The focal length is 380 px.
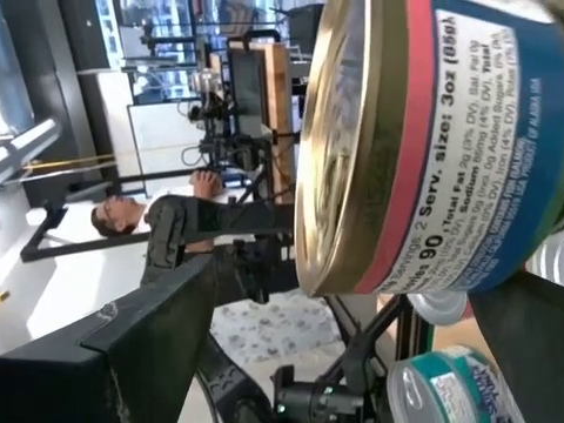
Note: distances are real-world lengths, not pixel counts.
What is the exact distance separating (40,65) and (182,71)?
132.4 cm

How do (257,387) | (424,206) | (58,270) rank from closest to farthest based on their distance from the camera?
(424,206) < (257,387) < (58,270)

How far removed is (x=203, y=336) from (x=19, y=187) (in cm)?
480.2

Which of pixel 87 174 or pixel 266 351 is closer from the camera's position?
pixel 266 351

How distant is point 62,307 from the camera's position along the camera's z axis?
3.883m

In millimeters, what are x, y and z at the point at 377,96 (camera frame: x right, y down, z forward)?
(16, -19, 63)

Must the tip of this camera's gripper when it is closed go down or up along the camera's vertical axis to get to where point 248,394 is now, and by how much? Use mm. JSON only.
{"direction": "down", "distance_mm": 200}

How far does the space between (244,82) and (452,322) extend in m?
1.820

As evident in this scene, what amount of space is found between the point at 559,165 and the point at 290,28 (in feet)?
7.410

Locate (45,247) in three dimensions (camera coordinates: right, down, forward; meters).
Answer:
(-0.963, 0.146, 1.636)

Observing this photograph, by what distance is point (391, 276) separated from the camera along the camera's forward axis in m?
0.078

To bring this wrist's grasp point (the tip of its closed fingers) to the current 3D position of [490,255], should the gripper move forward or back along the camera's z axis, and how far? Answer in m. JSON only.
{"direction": "back", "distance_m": 0.034}

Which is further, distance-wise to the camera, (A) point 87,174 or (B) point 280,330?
(A) point 87,174

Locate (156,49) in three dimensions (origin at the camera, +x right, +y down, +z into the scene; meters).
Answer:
(-1.094, -1.423, 3.434)

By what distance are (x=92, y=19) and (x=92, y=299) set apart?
8.601 feet

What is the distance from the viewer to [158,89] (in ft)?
11.811

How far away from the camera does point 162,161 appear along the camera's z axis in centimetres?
380.5

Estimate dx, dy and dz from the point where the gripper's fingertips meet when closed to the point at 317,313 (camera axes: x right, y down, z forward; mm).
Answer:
(323, 936, 3472)

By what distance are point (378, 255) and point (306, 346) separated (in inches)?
133.95

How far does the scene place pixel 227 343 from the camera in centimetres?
336.4

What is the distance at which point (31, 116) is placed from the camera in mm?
3770

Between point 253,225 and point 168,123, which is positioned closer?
point 253,225

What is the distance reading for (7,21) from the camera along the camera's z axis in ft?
11.590

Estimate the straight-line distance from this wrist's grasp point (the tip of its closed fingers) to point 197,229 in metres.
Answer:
0.398

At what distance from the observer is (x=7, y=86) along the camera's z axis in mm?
3551

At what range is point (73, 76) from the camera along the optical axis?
3689mm

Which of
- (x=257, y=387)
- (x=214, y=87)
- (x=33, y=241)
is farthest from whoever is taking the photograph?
(x=214, y=87)
